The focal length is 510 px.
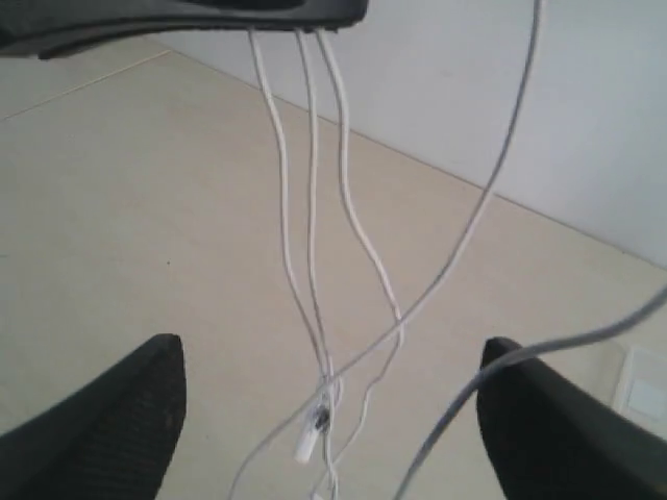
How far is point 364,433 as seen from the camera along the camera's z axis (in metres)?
0.409

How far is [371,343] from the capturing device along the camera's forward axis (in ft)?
1.543

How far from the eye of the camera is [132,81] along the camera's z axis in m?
0.835

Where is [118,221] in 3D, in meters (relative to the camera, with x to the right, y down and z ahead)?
(-0.245, -0.010, 0.592)

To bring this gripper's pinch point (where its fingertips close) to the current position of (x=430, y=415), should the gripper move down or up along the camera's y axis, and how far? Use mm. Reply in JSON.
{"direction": "down", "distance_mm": 119}

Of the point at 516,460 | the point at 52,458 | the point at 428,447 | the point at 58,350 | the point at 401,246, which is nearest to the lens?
the point at 52,458

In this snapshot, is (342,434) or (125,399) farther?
(342,434)

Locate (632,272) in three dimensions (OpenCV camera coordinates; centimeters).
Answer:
(30.7, 4.4, 53.0)

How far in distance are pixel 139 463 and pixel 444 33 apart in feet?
1.791

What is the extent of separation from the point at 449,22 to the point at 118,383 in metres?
0.537

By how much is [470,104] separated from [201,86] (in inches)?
17.56

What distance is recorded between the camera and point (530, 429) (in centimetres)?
9.4

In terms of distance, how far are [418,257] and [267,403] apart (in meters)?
0.221

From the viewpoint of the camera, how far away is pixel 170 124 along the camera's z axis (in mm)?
741

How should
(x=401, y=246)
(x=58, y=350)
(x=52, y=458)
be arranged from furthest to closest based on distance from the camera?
(x=401, y=246), (x=58, y=350), (x=52, y=458)

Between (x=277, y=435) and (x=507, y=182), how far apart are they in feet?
1.265

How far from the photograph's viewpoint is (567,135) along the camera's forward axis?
0.526 meters

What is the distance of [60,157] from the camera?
2.236ft

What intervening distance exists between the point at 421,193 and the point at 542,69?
0.192 meters

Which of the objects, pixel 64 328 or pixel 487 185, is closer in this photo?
pixel 64 328

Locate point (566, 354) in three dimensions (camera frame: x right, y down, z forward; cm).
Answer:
(20.8, 11.1, 46.0)

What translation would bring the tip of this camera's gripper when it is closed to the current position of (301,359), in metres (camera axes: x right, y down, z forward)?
(-0.026, 0.084, 0.337)

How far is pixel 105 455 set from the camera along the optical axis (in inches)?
3.18

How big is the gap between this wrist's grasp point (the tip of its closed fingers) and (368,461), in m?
0.310

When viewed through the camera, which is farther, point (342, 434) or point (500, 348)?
point (342, 434)

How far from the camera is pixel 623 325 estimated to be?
0.473 meters

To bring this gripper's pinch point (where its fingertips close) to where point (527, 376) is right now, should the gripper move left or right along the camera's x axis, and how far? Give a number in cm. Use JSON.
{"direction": "right", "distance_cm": 3.7}
